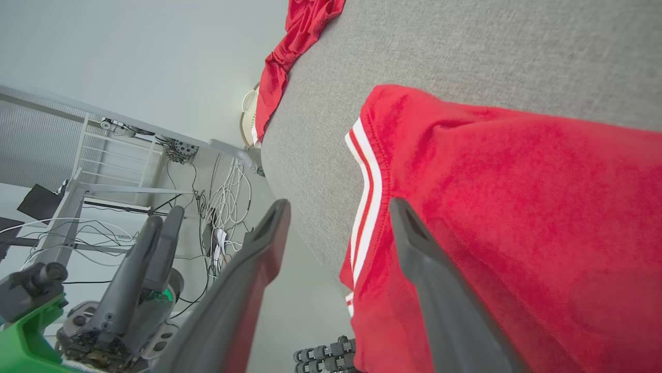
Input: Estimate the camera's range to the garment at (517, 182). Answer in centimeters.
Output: 10.8 centimeters.
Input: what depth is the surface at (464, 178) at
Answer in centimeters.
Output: 12.1 centimeters.
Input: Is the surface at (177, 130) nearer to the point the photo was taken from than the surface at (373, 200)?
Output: No.
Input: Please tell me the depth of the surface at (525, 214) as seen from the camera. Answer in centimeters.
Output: 10.6 centimeters.
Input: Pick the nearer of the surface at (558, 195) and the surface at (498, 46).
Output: The surface at (558, 195).
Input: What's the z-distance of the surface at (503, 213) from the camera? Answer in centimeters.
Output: 11.1 centimeters.
